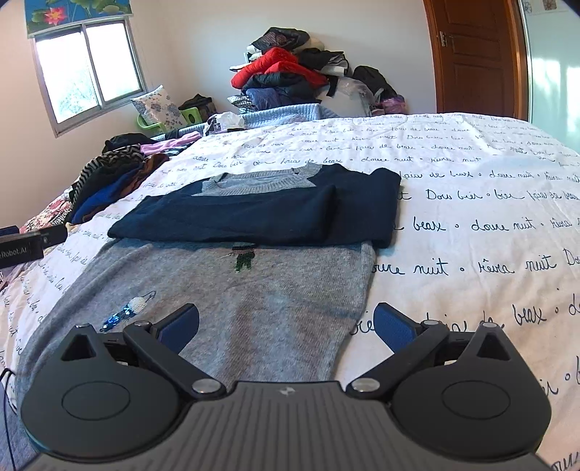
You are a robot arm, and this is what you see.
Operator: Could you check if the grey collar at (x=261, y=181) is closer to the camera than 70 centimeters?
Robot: Yes.
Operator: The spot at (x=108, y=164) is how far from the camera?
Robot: 63.3 centimeters.
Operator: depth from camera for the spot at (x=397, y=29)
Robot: 169.1 centimeters.
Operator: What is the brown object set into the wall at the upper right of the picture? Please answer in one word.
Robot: Door
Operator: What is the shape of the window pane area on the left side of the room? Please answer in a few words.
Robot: Roughly rectangular
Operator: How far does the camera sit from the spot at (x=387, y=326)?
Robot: 11.3 centimeters.
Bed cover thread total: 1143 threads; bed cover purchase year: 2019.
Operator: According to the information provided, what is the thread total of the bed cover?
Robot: The bed cover has a thread total of 1143 threads.
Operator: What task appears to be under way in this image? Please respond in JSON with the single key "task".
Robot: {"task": "folding clothes"}
